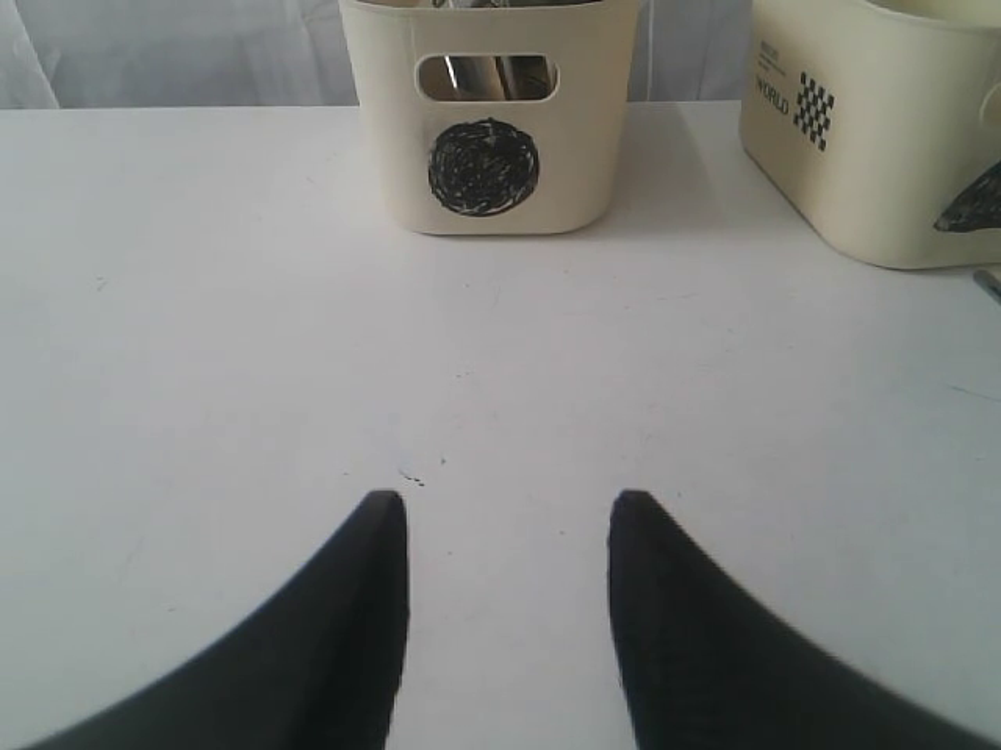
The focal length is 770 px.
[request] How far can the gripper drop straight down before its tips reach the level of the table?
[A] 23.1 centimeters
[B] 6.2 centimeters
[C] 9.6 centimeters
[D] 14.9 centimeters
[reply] D
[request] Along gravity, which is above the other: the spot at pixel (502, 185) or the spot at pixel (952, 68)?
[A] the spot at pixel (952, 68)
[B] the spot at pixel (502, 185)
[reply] A
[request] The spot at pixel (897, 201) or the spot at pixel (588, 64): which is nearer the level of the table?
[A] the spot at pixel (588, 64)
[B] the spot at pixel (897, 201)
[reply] B
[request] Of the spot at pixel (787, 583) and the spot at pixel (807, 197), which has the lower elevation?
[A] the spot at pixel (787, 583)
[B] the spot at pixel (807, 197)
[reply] A
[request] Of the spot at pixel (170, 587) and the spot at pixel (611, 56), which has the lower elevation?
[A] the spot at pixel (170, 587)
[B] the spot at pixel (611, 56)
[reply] A
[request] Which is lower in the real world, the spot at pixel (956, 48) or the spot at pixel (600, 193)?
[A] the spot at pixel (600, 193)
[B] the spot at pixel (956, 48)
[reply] A
